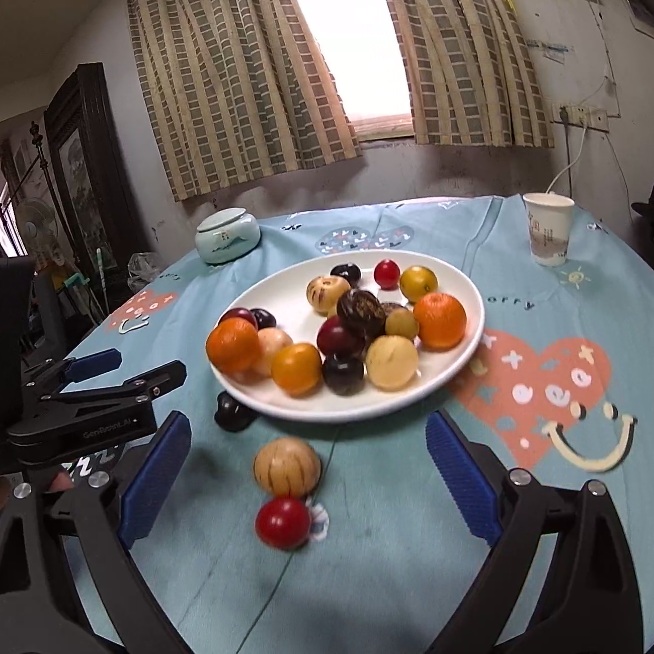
Image-space vertical direction of the dark glossy plum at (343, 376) relative to the paper cup: up or down? Return JSON.
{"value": "down"}
Does the paper cup need moving right or left to be centred horizontally in the frame? Return JSON.
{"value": "left"}
I need the paper cup at the small dark fruit at (265, 319). Do I move it left or right in the picture? Return JSON.
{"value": "left"}
Which side is the paper cup on compared to the white oval plate at (279, 294) in the image, right or left? Return JSON.
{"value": "right"}
From where the camera sits, is the white oval plate at (279, 294) closer or farther than the dark glossy plum? Return JSON.
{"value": "farther"}
Keeping the dark glossy plum where it is, which way must the paper cup be moved to reach it, right or left? Return JSON.
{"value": "left"}
Is the dark glossy plum narrow enough to fit between gripper fingers opened all the way to 1 centimeter? Return JSON.
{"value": false}
To land on the paper cup, should the small dark fruit at (265, 319) move up or down on screen? Return JSON.
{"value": "up"}
